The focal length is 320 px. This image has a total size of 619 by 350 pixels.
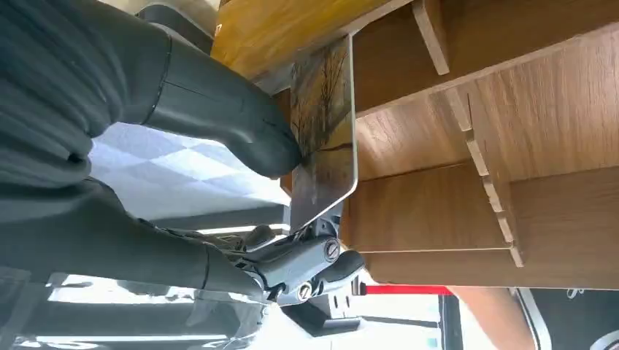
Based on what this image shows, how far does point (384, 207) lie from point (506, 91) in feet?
0.317

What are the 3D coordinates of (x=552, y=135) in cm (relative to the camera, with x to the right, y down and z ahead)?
(12.5, -2.1, 16.1)

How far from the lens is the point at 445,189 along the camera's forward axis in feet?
0.627

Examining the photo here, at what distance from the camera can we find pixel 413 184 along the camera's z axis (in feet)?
0.669

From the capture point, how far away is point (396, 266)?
21.7cm

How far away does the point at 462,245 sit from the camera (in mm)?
174

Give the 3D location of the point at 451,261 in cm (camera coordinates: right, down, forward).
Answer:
(8.9, 5.3, 19.8)

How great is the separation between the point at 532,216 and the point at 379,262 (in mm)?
98

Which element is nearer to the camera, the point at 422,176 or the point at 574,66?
the point at 574,66

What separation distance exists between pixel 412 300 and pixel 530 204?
3.278 metres

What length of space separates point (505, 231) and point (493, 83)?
0.073 metres

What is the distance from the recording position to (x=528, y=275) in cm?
17.2

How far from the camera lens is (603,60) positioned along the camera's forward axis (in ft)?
0.425

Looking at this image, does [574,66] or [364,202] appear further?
[364,202]

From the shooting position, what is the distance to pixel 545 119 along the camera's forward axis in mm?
155

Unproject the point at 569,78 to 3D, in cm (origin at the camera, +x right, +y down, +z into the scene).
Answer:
(11.4, -4.4, 13.8)

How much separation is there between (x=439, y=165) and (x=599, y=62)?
0.088m

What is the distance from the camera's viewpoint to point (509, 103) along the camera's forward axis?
0.153 metres

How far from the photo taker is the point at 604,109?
0.145 meters

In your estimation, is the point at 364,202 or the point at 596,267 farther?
the point at 364,202
